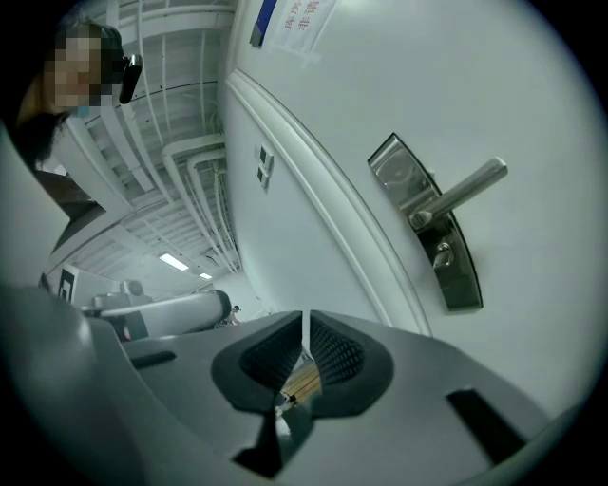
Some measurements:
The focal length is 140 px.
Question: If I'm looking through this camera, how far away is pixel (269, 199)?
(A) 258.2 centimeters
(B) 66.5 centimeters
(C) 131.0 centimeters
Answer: B

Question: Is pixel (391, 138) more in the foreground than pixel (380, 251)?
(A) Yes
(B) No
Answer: A

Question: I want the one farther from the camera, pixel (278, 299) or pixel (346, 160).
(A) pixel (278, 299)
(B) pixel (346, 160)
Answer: A

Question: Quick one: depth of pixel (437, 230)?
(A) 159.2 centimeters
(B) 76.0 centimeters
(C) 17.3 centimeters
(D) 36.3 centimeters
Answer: C

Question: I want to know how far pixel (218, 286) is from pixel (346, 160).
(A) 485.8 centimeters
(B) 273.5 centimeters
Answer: A

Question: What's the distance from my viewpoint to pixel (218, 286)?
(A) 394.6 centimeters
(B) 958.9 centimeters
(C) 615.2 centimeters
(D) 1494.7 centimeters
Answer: A

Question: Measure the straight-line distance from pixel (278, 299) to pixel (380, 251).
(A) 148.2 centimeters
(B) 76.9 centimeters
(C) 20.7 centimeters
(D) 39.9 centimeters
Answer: A

